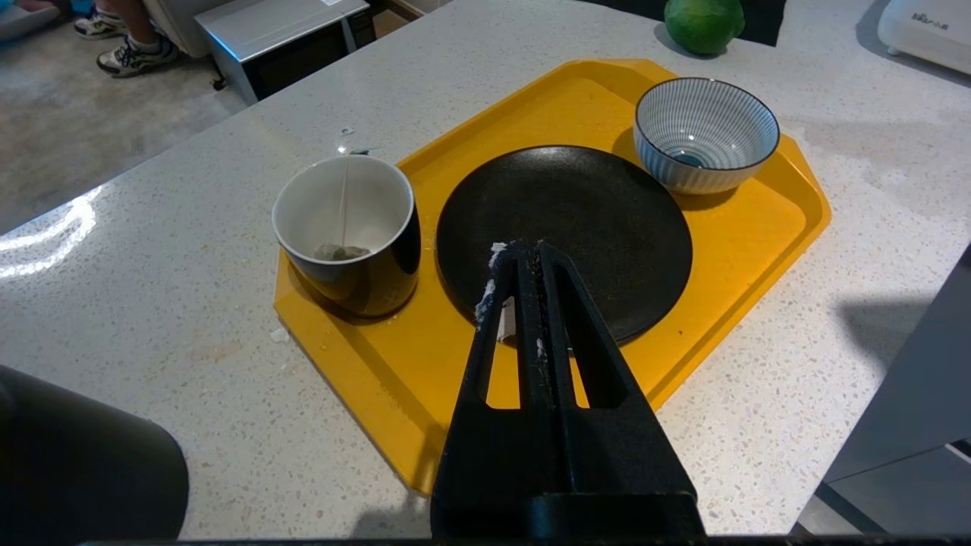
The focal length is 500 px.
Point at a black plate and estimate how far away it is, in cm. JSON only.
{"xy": [565, 234], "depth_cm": 41.7}
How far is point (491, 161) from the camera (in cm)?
44.8
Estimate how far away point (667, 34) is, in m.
0.594
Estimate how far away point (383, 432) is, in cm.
30.9
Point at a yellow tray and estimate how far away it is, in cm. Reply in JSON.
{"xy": [747, 228], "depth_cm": 43.0}
